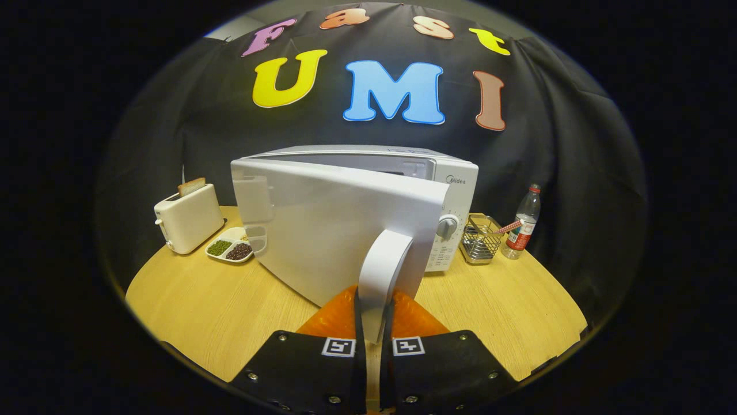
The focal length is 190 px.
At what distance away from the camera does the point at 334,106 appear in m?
0.540

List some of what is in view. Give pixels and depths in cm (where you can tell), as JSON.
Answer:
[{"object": "white microwave", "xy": [455, 190], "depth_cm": 25.4}, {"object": "plastic bottle", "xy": [523, 229], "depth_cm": 34.0}, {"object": "white toaster", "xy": [189, 218]}, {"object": "wire basket", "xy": [481, 238]}, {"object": "round wooden table", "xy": [218, 310]}, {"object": "door handle", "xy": [384, 271], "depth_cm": 10.6}]

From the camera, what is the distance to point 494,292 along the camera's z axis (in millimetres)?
283

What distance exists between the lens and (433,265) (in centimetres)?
33.4

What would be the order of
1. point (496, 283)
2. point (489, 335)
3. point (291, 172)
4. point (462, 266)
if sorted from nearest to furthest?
1. point (291, 172)
2. point (489, 335)
3. point (496, 283)
4. point (462, 266)

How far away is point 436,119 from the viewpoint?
545mm

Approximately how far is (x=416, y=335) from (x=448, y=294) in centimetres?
26.5

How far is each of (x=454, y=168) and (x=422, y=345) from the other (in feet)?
0.795

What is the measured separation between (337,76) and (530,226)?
78.9cm

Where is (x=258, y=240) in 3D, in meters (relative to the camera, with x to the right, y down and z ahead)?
(-0.187, 0.048, 0.264)

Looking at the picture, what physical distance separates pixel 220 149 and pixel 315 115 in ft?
1.479

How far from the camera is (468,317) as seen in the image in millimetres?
239

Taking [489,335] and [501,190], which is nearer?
[489,335]

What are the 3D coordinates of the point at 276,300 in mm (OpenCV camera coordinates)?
(-166, 166, 259)

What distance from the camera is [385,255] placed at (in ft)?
0.359

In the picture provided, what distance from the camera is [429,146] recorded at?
1.944 feet

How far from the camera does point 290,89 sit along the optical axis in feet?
1.612
